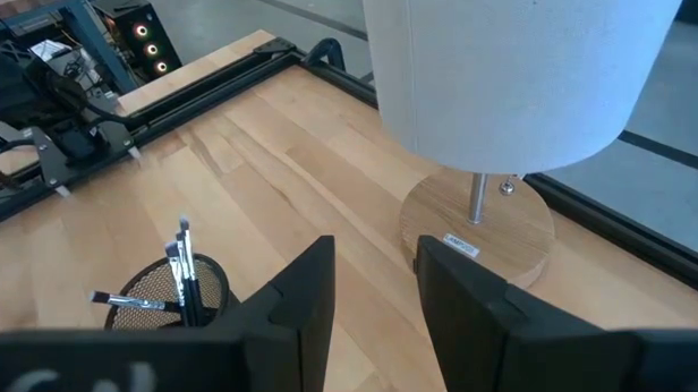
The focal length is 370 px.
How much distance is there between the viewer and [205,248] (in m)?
0.421

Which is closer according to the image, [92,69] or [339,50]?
[339,50]

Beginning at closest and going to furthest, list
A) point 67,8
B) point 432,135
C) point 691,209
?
point 432,135 < point 691,209 < point 67,8

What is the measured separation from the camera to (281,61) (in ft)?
2.182

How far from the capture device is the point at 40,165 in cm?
54.2

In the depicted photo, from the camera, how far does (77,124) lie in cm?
50.1

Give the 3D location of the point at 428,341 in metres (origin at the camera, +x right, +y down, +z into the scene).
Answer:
(0.069, 0.126, 0.319)

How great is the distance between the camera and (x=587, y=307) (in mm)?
318

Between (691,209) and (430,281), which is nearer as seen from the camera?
(430,281)

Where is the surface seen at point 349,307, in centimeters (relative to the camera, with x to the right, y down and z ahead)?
(0.0, 10.6, 35.1)

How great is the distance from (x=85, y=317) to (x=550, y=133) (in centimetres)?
45.5

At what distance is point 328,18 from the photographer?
3071mm

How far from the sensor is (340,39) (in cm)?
281.1

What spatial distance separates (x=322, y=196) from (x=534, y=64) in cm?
32.0

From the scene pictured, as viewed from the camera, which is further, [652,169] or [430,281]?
[652,169]

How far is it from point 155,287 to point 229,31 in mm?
3405

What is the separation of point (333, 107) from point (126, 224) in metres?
0.331

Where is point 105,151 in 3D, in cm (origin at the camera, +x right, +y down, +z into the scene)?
(-35.7, -6.6, 53.2)

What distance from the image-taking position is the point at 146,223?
18.09 inches

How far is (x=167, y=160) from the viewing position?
540 mm

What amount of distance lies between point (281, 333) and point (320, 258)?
33mm

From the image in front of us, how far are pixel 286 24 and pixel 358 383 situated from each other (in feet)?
10.814

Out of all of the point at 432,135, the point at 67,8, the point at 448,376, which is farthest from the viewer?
the point at 67,8
